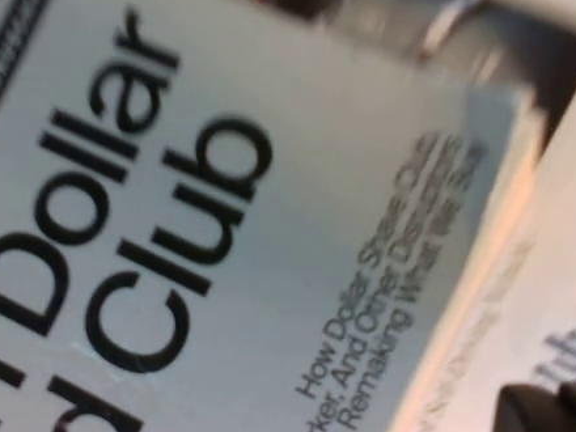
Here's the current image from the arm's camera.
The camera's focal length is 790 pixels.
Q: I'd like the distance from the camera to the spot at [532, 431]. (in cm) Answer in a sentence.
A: From where the picture was taken, the spot at [532, 431] is about 10.2 cm away.
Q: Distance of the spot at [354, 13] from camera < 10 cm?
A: No
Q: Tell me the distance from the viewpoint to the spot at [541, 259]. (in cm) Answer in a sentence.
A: The distance from the camera to the spot at [541, 259] is 17.8 cm.
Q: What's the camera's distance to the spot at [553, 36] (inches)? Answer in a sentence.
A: The range from the camera to the spot at [553, 36] is 7.2 in.
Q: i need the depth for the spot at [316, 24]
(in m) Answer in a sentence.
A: The range from the camera to the spot at [316, 24] is 0.194 m.
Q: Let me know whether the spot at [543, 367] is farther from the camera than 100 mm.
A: Yes
